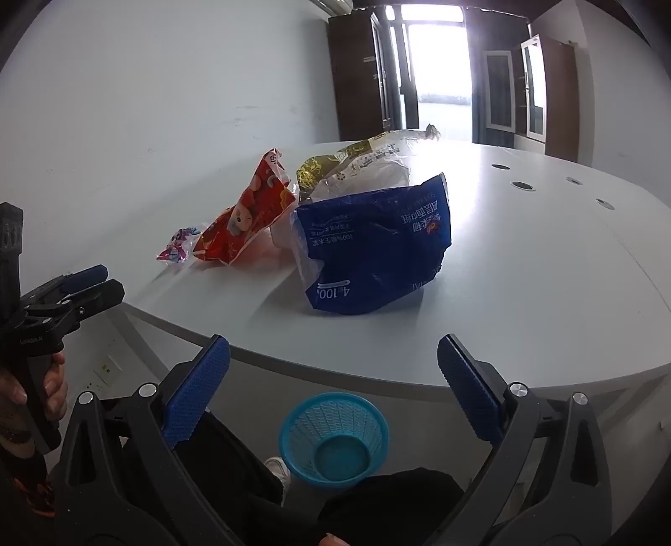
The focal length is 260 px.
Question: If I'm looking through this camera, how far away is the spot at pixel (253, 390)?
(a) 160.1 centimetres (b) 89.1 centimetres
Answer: b

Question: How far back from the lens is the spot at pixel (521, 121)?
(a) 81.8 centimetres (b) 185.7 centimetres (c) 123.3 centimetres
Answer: b

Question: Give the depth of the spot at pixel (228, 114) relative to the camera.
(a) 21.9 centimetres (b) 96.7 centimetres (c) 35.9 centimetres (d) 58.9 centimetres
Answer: b

